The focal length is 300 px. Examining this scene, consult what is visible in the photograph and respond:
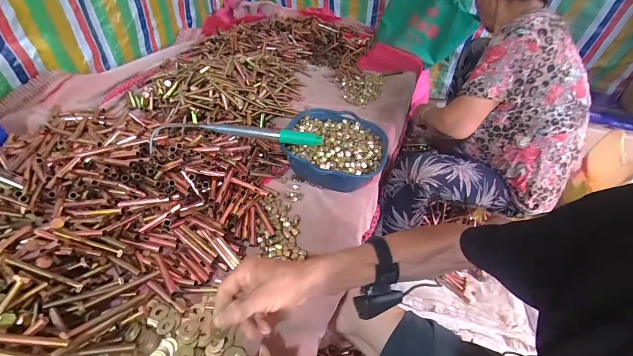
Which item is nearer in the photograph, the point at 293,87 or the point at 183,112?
the point at 183,112

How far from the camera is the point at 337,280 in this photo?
0.385 meters

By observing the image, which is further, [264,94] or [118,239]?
[264,94]

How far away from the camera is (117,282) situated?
46.0 cm

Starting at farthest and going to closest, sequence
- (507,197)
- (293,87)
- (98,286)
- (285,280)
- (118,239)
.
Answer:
(293,87) → (507,197) → (118,239) → (98,286) → (285,280)

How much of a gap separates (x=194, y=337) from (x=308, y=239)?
0.235 meters

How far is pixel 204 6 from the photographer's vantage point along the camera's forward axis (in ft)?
4.194

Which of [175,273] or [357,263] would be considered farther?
[175,273]

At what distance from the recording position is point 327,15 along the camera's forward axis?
1.350m

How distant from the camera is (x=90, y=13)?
893 millimetres

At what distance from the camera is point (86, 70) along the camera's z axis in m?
0.931

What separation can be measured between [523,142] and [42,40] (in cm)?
129.8

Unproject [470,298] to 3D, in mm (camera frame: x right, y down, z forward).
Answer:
(498, 388, 958)

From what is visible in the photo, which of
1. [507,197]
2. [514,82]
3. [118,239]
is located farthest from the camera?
[507,197]

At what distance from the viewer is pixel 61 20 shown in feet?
2.715

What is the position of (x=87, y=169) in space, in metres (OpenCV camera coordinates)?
(-0.434, -0.016, 0.564)

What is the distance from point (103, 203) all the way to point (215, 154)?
0.684 ft

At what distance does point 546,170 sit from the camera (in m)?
0.758

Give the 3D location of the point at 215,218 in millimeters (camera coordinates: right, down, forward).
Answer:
(-182, 74, 539)

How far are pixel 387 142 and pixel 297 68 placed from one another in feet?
1.903

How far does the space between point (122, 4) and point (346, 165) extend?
93.4cm

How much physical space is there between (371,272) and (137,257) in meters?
0.386

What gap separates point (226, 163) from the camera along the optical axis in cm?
60.8
